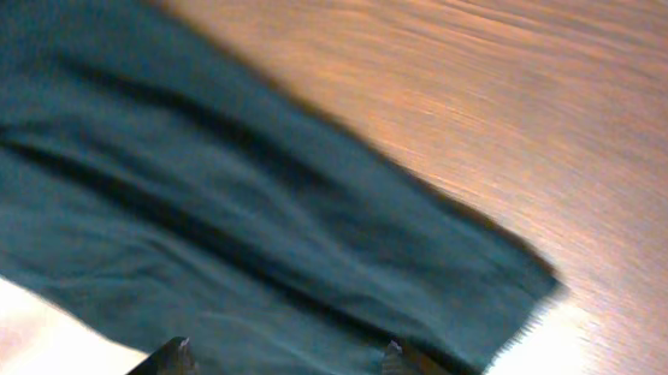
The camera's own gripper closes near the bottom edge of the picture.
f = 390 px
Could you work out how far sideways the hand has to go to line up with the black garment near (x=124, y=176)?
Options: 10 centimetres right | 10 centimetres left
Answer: 10 centimetres left
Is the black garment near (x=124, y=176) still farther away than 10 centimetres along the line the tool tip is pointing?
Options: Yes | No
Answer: Yes
